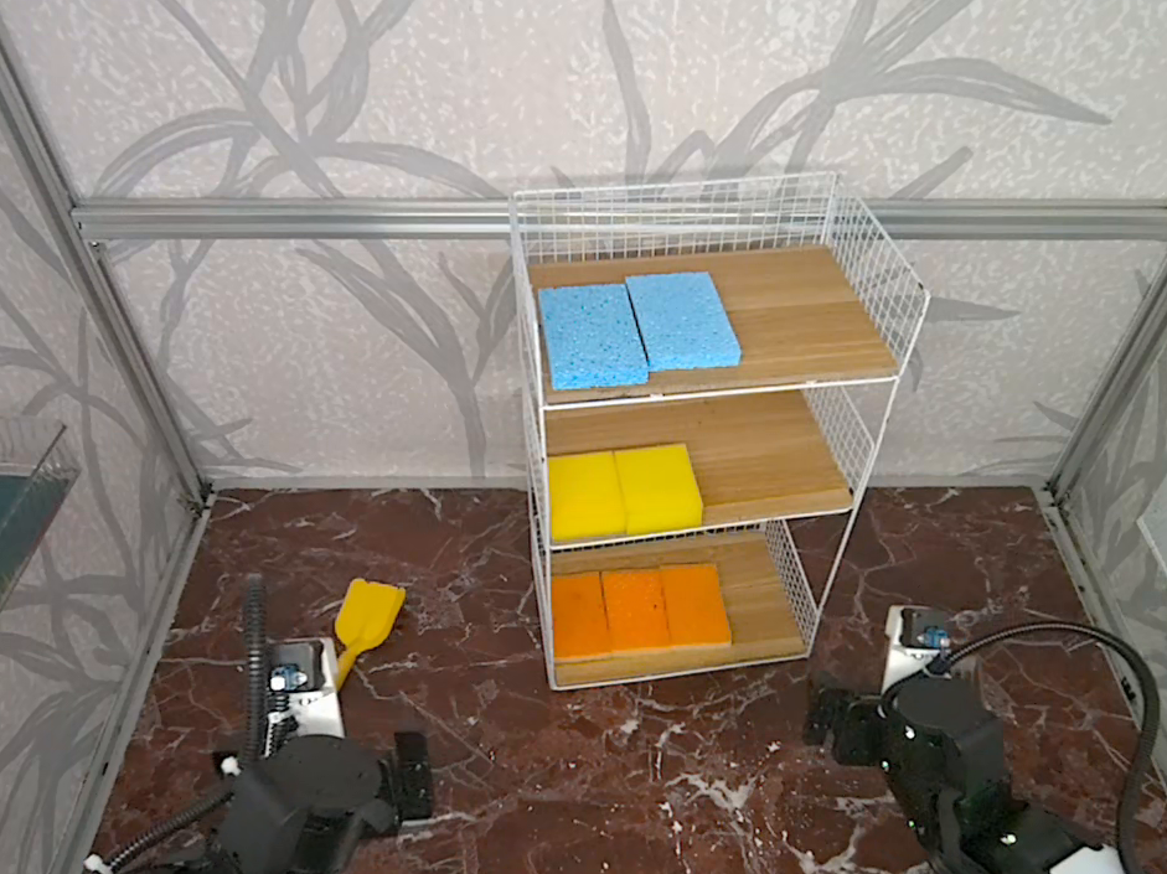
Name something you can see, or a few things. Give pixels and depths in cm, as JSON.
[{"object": "beige orange scrub sponge", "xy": [593, 611], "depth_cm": 106.8}, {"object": "white wire wooden shelf", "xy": [713, 366], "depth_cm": 74.4}]
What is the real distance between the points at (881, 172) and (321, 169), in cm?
58.3
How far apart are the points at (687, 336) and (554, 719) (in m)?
0.460
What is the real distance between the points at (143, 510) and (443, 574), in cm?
39.1
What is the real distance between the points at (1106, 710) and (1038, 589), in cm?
17.5
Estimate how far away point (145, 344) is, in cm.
108.3
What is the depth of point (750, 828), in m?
0.929
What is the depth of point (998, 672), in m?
1.050
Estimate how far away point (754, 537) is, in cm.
116.7
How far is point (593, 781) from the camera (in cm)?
96.1
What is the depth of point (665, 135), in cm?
92.5
